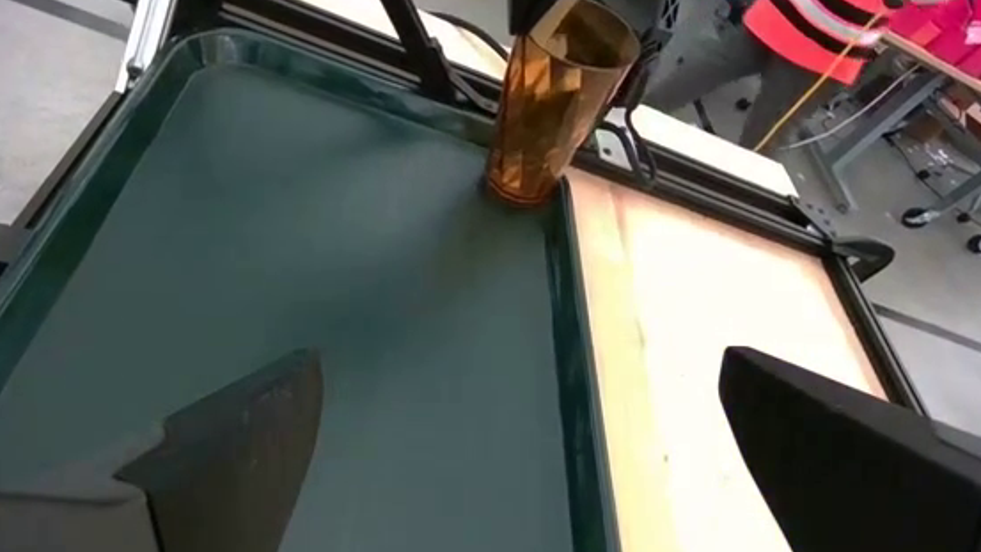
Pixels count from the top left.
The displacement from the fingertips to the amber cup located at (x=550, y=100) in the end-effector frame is 0.052 m right, 0.025 m up and 0.339 m forward.
